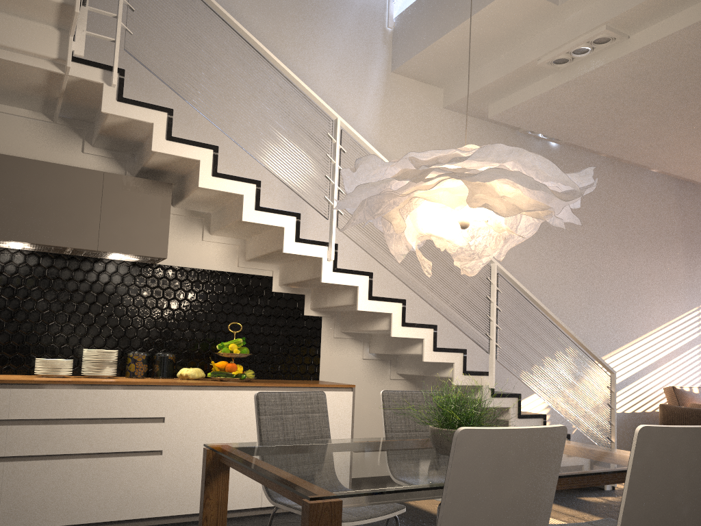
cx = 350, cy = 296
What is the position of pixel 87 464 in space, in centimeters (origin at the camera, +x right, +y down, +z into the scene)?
(-156, 99, 359)

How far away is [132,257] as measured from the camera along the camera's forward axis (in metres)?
4.12

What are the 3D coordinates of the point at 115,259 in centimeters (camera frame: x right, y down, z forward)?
(-167, -26, 431)

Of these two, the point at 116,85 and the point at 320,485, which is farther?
the point at 116,85

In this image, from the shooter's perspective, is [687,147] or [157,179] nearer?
[157,179]

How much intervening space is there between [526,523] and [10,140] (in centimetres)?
397

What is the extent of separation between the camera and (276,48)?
16.6 feet

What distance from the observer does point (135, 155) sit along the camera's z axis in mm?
4396

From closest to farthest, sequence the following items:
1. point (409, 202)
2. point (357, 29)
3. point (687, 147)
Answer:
point (409, 202) < point (357, 29) < point (687, 147)

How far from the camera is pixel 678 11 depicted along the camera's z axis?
4165 mm

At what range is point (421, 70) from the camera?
5.59 m

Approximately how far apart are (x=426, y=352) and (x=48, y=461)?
2.58 meters

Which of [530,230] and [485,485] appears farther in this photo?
[530,230]

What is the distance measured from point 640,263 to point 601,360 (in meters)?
2.49

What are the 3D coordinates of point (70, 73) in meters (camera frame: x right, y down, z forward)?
(-1.58, -1.26, 3.42)

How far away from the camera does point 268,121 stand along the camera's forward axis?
395 cm

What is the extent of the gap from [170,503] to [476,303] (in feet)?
8.60

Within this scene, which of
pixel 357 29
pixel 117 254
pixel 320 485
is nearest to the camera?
pixel 320 485

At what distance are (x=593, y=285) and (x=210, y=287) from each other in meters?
4.41

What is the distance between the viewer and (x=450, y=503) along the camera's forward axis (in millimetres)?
1664

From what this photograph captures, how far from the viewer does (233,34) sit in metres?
3.87

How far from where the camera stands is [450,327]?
5.79m

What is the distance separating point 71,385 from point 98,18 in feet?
8.71
